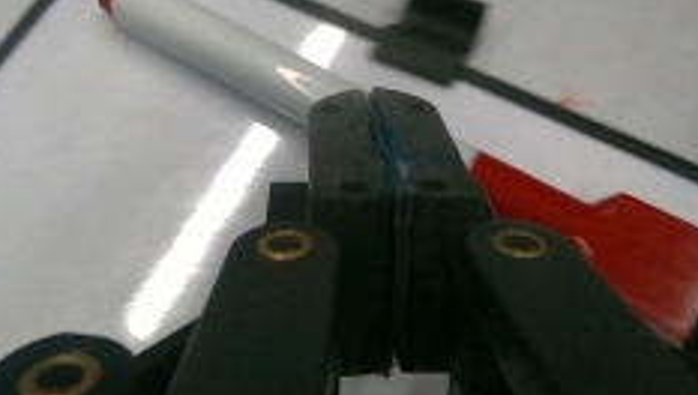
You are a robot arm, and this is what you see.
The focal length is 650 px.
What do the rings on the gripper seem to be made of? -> They seem to be made of a brass-coloured metal.
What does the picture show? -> A black two-jawed gripper is over a glossy white surface, with a spatula-like object with a pale handle and red end behind it, and a black clip-like piece on a thin dark strip near the top.
How far is the point at [214, 55] from where the picture was taken? -> 11.9 cm
What's the distance from my viewpoint to pixel [13, 55]? -> 12.7 cm
Less than 7.6 cm from the camera: is that where the little black clip at [432, 28] is? -> Nope
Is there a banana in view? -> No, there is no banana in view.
